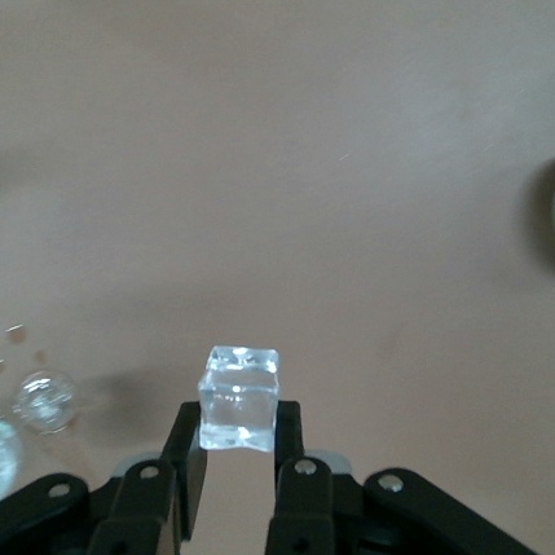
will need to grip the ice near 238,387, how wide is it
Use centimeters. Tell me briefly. The estimated width of the ice near 238,387 is 2 cm.
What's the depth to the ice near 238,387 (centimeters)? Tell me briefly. Along the camera's viewing axis, the ice near 238,387 is 15 cm out.
